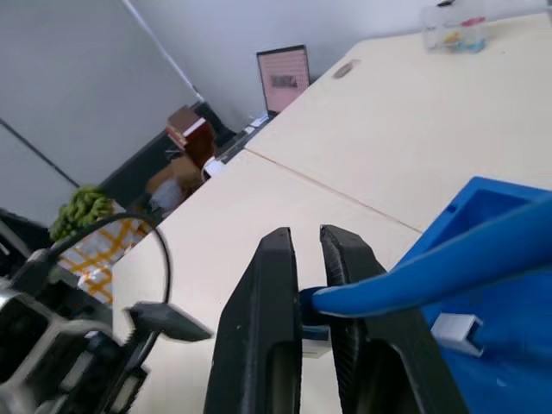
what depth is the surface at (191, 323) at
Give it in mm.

214 millimeters

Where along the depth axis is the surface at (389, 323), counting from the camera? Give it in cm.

6.1 centimeters

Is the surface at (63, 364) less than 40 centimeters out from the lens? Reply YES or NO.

YES

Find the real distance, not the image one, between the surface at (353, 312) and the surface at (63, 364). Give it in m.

0.214 meters

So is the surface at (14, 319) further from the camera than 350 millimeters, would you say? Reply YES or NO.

NO

